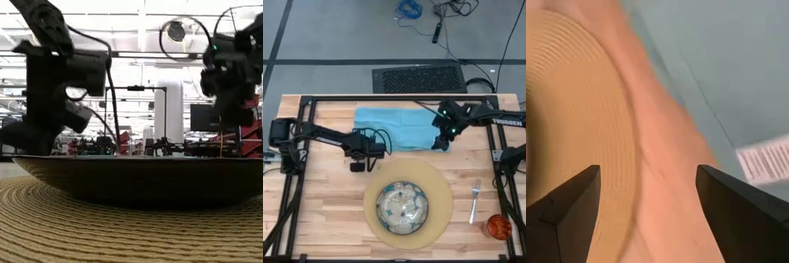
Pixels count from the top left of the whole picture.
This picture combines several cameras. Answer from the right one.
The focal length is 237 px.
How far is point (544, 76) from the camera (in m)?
0.28
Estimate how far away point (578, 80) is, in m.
0.25
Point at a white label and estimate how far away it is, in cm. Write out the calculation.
Location: (774, 158)
Edge pixels: (772, 138), (786, 181)
Size in pixels = √((786 − 772)² + (181 − 138)²) = 45 px
True size ≈ 2.9 cm
Distance from the camera = focal length × true size / size in pixels = 237 × 2.9 / 45 = 15.3 cm
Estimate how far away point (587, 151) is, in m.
0.24
